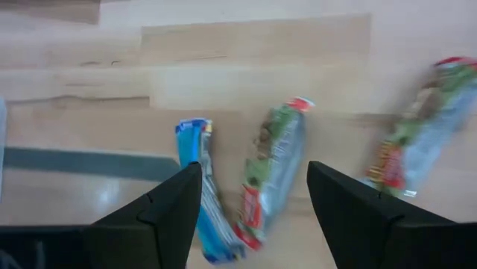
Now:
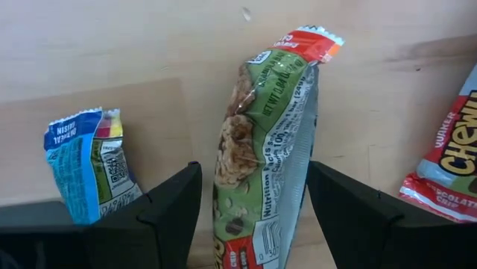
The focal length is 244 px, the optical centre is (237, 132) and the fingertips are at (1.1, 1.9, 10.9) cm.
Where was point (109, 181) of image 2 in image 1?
[202, 150]
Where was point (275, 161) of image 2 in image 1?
[277, 156]
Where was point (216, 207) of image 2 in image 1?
[246, 169]
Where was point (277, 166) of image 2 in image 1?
[278, 157]
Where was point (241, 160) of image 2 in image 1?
[261, 150]
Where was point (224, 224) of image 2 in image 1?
[247, 178]
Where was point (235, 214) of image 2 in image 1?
[254, 175]
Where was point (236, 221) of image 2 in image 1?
[253, 179]
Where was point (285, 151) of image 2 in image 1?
[283, 152]
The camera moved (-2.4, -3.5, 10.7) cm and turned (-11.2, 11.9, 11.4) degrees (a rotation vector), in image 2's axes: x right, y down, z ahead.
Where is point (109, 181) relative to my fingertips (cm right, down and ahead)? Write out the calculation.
Same point in image 1: (202, 150)
Lens distortion: small
Without the rotation = (202, 150) rotated by (11.2, -11.9, -11.4) degrees = (148, 114)
Parallax in y = 114 − 181 = -67 px
Pixels from centre = 114 − 132 = -18 px
Depth = (focal length × move down − pixels from centre × move ahead) / parallax = (244 × (-3.5) − (-18) × 10.7) / (-67) = (-854 − (-192.6)) / (-67) = -661.4 / (-67) = 9.9 cm
Right of the camera = (x − centre x) × depth / focal length = (109 − 237) × 9.9 / 244 = -5.2 cm
Down from the camera = (y − centre y) × depth / focal length = (181 − 132) × 9.9 / 244 = 2.0 cm
From the fingertips = (right, down, depth) − fingertips = (-5.2, 2.0, 9.9) − (1.1, 1.9, 10.9) = (-6.3, 0.1, -1.0) cm
If I closed now, would that point be between the fingertips? no
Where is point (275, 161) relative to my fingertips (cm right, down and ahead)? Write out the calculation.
Same point in image 1: (277, 156)
Lens distortion: small
Without the rotation = (277, 156) rotated by (11.2, -11.9, -11.4) degrees = (225, 105)
Parallax in y = 105 − 161 = -56 px
Pixels from centre = 105 − 132 = -27 px
Depth = (focal length × move down − pixels from centre × move ahead) / parallax = (244 × (-3.5) − (-27) × 10.7) / (-56) = (-854 − (-288.9)) / (-56) = -565.1 / (-56) = 10.1 cm
Right of the camera = (x − centre x) × depth / focal length = (275 − 237) × 10.1 / 244 = 1.6 cm
Down from the camera = (y − centre y) × depth / focal length = (161 − 132) × 10.1 / 244 = 1.2 cm
From the fingertips = (right, down, depth) − fingertips = (1.6, 1.2, 10.1) − (1.1, 1.9, 10.9) = (0.5, -0.7, -0.8) cm
If I closed now, would that point be between the fingertips? yes
